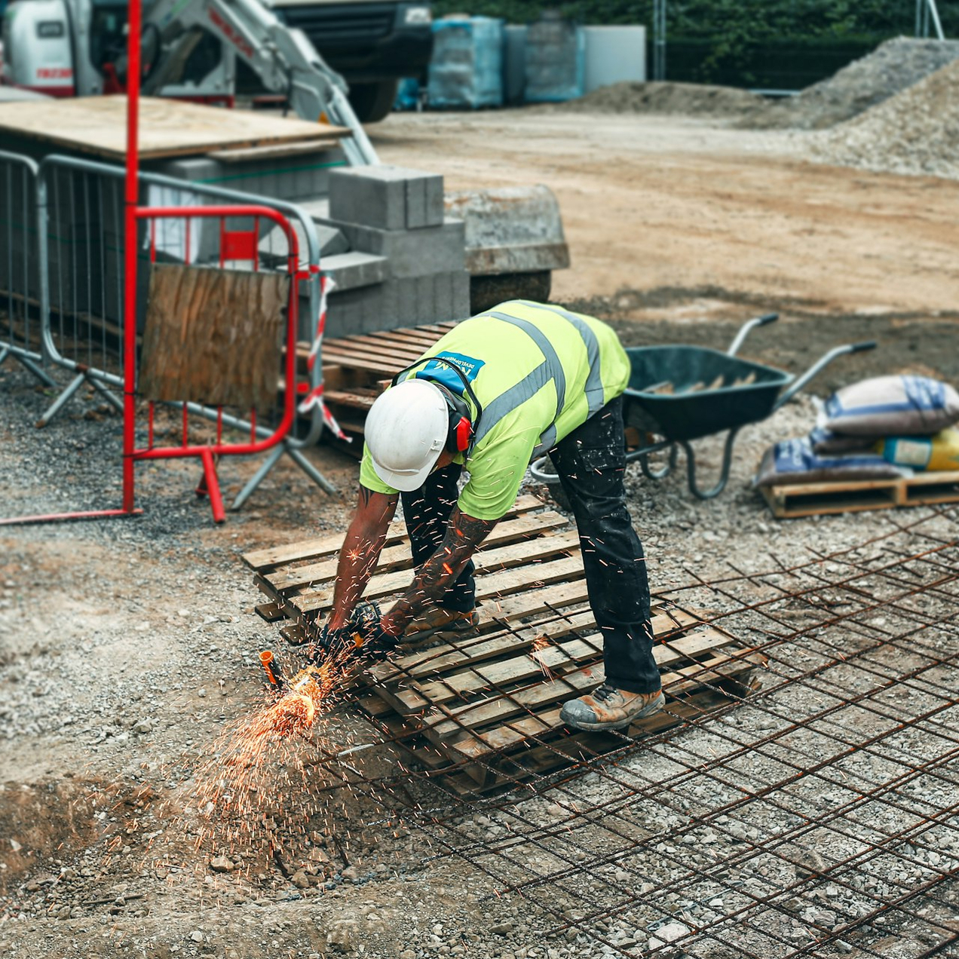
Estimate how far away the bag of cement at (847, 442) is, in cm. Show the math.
Opposite edges: (809, 439), (876, 451)
Actual span ~ 37.0 cm
Span in pixels = sqrt((876 - 809)**2 + (451 - 439)**2) = 68 px
Focal length ~ 1290 px
Depth = focal length * actual span / span in pixels = 1290 * 37.0 / 68 = 701.9 cm
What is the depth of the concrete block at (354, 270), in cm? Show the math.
Opposite edges: (323, 272), (387, 259)
Actual span ~ 38.9 cm
Span in pixels = sqrt((387 - 323)**2 + (272 - 259)**2) = 65 px
Depth = focal length * actual span / span in pixels = 1290 * 38.9 / 65 = 772.0 cm
